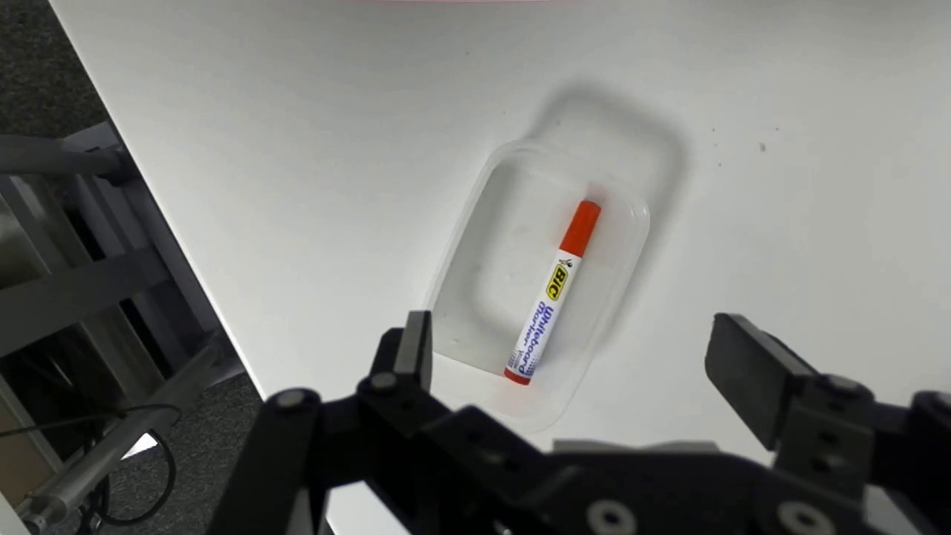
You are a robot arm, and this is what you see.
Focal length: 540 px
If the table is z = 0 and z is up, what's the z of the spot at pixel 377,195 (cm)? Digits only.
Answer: 0.0
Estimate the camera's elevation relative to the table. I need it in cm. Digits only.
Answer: 35.4
